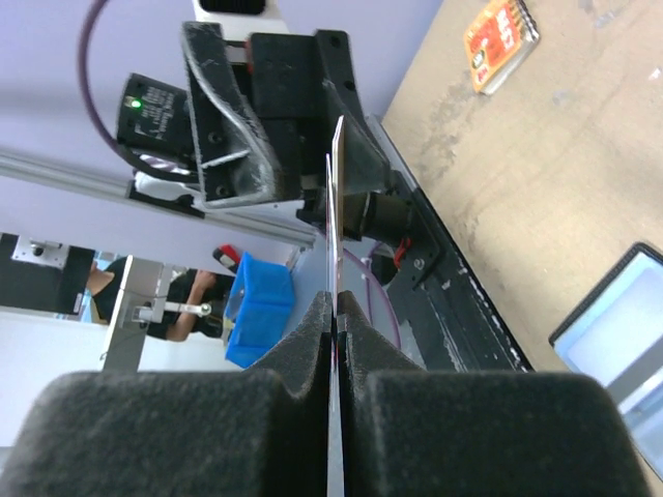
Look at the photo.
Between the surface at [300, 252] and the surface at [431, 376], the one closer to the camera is the surface at [431, 376].
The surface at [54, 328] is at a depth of 2.724 m.
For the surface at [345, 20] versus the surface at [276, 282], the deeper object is the surface at [276, 282].
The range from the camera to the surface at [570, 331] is 0.310 m.
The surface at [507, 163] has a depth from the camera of 0.427 m.
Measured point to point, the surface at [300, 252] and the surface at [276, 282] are 0.095 m apart.
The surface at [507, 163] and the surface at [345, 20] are 0.387 m apart.
